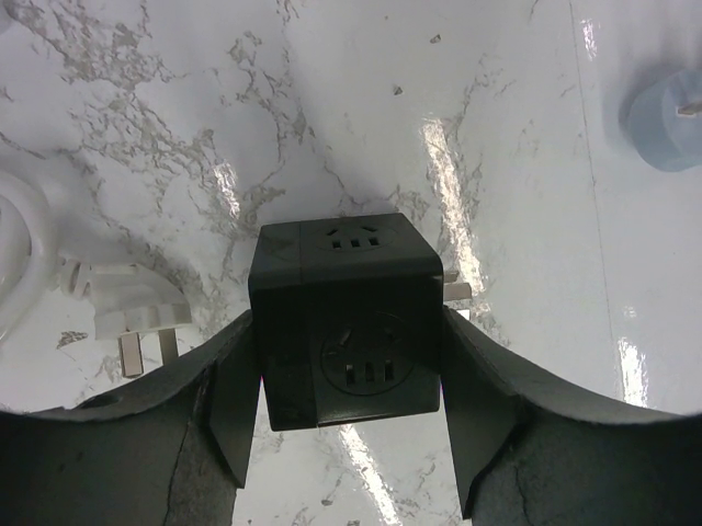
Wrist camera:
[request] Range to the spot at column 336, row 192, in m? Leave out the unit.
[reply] 0.176
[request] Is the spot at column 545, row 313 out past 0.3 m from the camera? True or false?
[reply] false
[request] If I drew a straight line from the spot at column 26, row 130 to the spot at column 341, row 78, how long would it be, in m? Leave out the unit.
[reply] 0.116
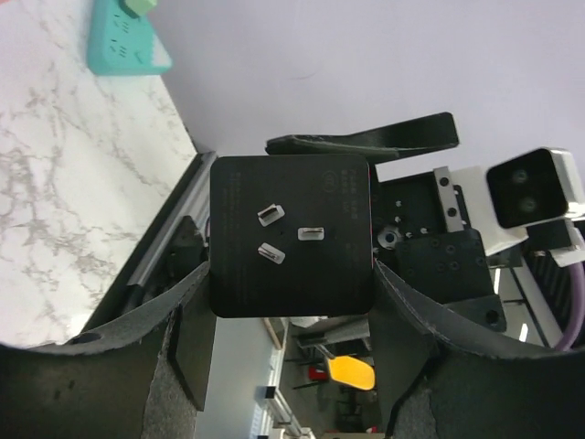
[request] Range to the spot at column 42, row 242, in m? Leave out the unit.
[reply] 0.370
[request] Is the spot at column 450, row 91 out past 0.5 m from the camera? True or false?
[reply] true
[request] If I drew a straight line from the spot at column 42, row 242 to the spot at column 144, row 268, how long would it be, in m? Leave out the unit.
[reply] 0.163
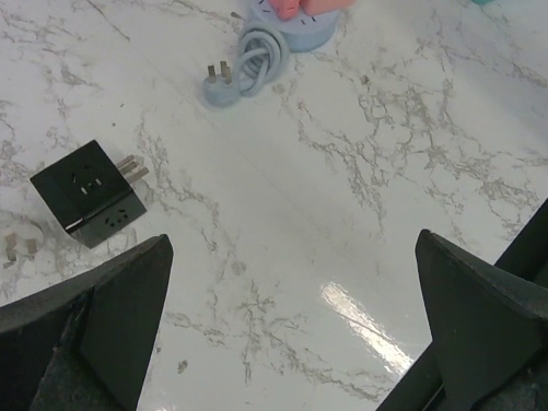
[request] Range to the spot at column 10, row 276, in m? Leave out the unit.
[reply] 0.376
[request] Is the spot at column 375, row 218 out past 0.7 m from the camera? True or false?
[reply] false
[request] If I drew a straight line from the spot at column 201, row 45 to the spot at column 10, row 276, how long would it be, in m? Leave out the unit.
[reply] 0.290
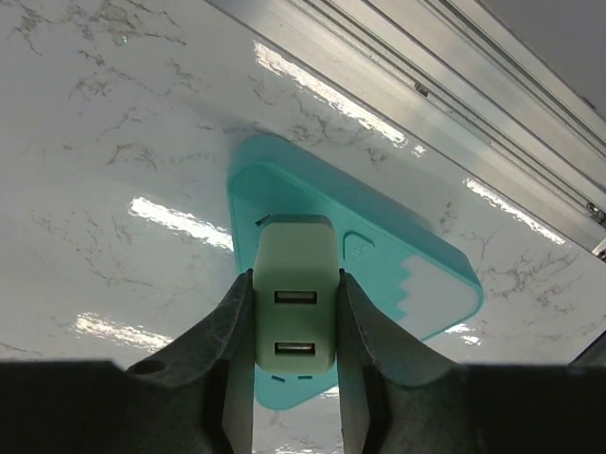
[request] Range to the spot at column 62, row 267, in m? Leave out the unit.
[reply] 0.205
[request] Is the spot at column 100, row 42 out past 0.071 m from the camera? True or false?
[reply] true
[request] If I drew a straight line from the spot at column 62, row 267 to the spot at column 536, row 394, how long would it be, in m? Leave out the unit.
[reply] 0.218
